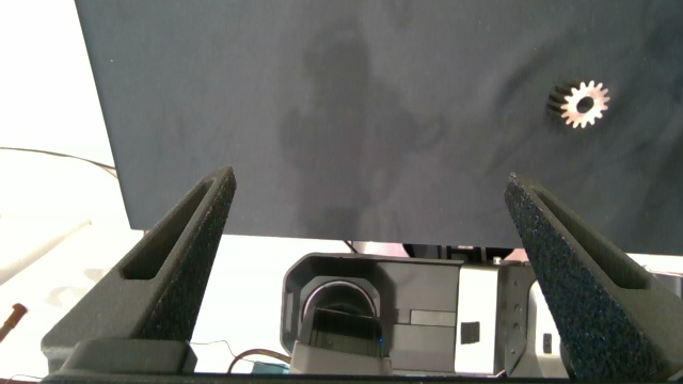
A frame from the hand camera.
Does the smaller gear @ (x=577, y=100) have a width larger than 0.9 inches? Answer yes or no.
Yes.
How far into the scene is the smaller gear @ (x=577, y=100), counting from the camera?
310 millimeters.
